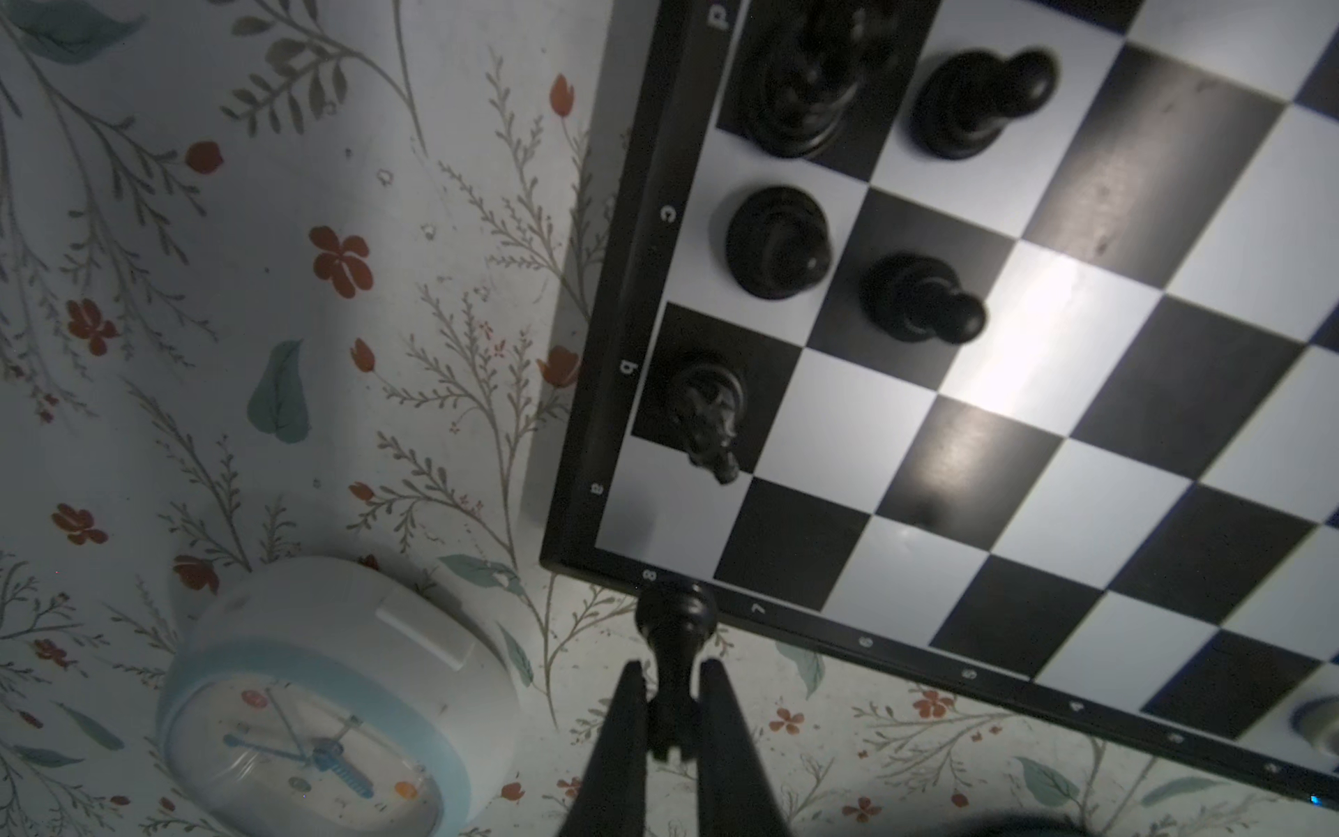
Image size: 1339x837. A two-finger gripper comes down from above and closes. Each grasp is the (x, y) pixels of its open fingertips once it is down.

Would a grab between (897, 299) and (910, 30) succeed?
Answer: No

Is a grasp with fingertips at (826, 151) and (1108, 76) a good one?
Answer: No

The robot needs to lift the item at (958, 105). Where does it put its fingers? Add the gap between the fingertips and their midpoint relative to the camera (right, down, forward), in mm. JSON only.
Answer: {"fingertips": [[916, 46], [1015, 167]], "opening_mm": 27, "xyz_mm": [52, -50, 81]}

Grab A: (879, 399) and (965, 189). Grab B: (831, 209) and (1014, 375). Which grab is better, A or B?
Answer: A

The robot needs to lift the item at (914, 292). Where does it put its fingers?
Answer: [[869, 384], [967, 202]]

